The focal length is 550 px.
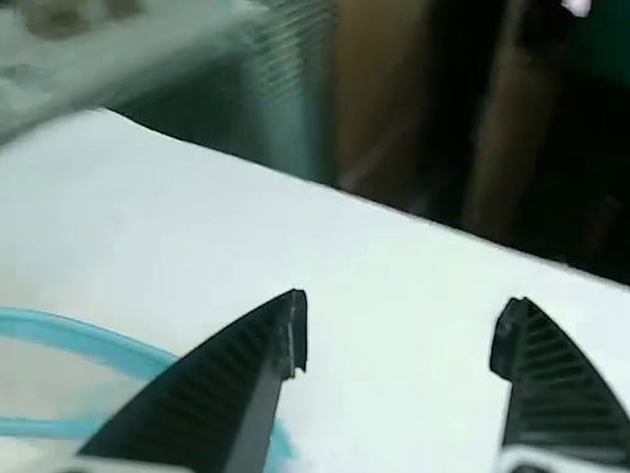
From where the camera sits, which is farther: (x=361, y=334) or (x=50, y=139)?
(x=50, y=139)

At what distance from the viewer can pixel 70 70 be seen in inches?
31.56

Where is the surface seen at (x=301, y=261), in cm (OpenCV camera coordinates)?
(-1.2, 2.1, 47.6)

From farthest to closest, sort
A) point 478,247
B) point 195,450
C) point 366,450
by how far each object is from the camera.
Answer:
point 478,247 → point 366,450 → point 195,450

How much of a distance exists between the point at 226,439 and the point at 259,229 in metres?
0.425

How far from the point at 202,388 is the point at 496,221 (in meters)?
1.370

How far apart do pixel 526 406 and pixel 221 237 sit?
428 millimetres

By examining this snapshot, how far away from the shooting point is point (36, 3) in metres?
0.795

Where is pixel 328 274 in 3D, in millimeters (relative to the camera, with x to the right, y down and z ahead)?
(11, 32, 463)

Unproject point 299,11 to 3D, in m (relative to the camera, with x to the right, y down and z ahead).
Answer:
(-0.031, -0.443, 1.087)

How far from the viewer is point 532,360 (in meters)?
0.105

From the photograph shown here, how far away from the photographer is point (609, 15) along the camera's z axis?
0.802 metres

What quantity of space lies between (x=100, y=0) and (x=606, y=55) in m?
0.781

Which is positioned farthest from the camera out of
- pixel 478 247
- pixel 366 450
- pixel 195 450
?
pixel 478 247

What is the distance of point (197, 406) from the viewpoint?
0.307 ft

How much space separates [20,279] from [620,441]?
0.483 m

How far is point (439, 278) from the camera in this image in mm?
455

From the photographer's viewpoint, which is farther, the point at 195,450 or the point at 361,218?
the point at 361,218

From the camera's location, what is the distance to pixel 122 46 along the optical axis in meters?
0.861

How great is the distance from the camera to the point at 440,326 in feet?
1.371

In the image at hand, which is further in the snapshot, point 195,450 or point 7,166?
point 7,166

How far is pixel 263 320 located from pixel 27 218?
0.487 m

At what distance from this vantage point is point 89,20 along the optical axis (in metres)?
0.856
